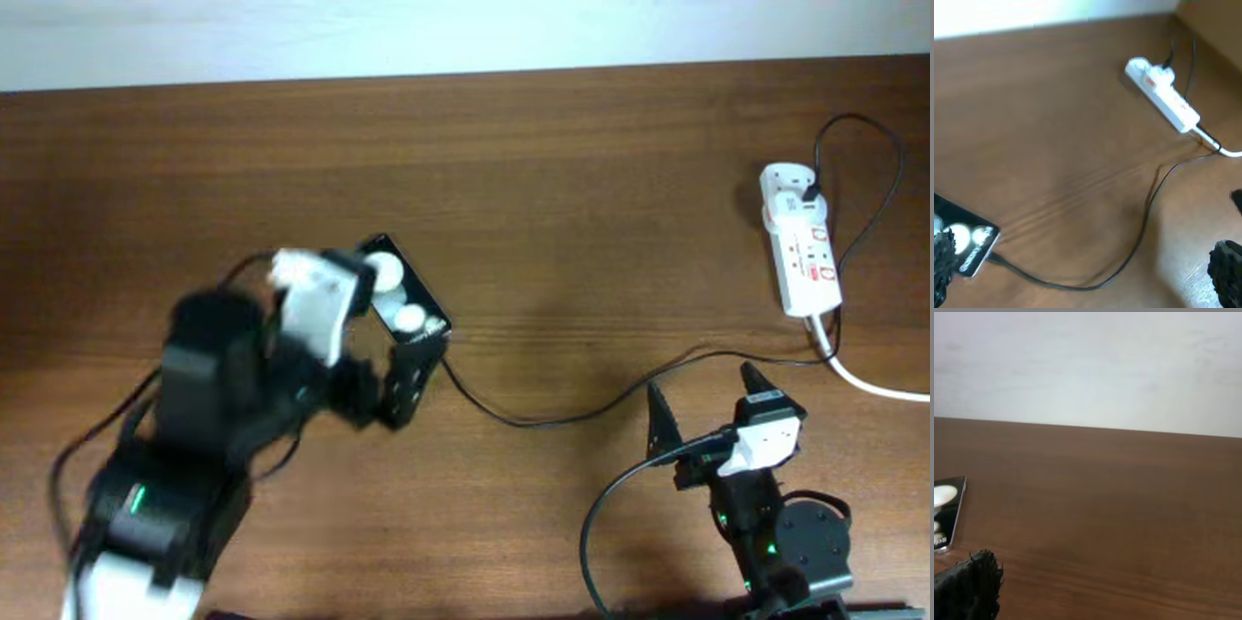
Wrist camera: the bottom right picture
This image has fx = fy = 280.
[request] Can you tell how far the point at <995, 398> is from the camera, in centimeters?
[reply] 70.5 cm
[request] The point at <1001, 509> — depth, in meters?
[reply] 0.415 m
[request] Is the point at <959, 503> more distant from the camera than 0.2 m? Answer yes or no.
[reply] yes
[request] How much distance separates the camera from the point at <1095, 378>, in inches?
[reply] 23.5 in
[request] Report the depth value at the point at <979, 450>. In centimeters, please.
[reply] 59.7 cm
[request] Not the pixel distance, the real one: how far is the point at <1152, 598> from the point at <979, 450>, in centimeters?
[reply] 46.4 cm
